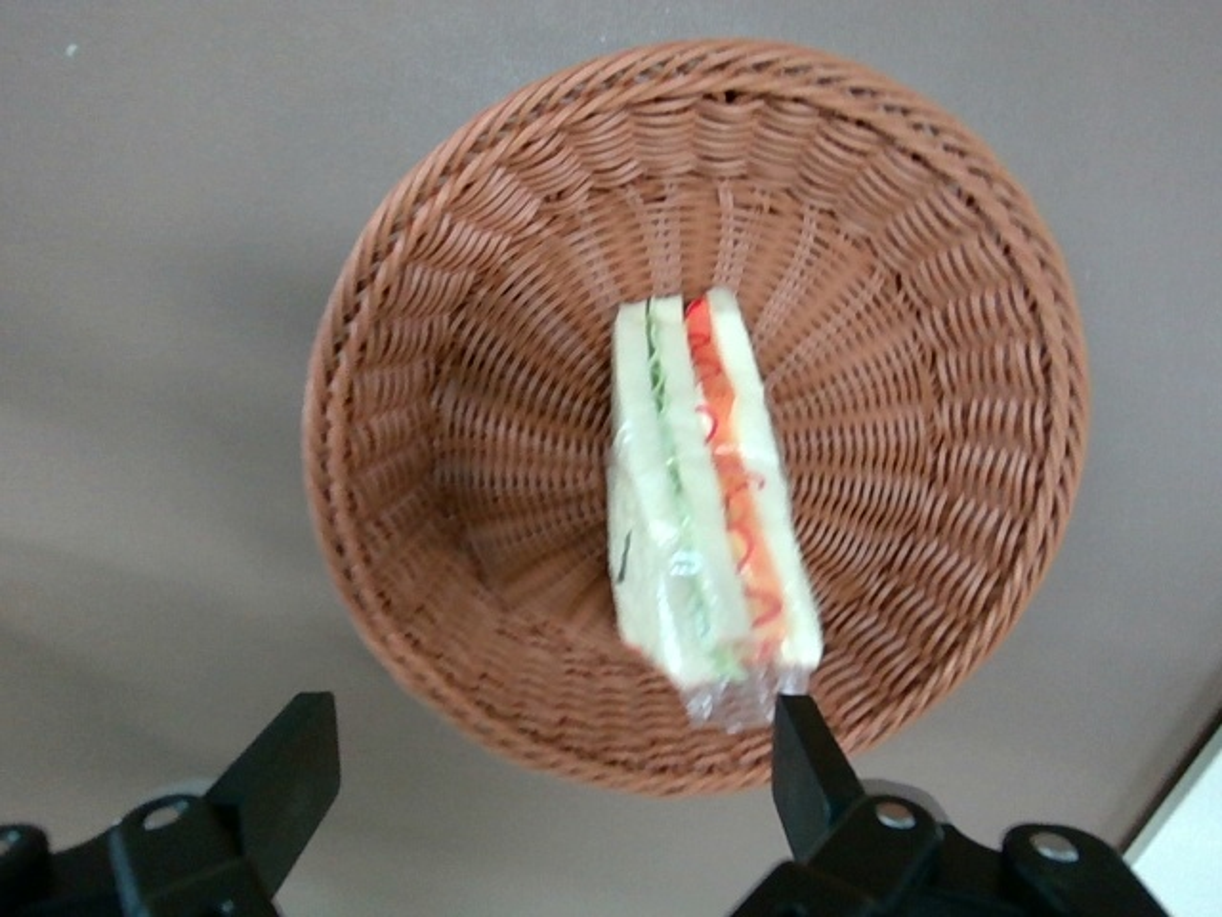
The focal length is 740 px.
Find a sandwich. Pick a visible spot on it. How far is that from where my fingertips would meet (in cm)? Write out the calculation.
Where the fingertips would meet: pixel (561, 705), depth ≈ 16.3 cm
Sandwich: pixel (707, 507), depth ≈ 24.0 cm
Forward = object depth − fingertip depth = 24.0 − 16.3 = 7.7 cm
Right of the fingertips ≈ 4.2 cm
Down from the fingertips ≈ -4.0 cm
Distance = √(forward² + right² + down²) = √(7.7² + 4.2² + (-4.0)²) = 9.6 cm
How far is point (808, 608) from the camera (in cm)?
22.7
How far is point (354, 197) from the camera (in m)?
0.29
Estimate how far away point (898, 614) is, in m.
0.33
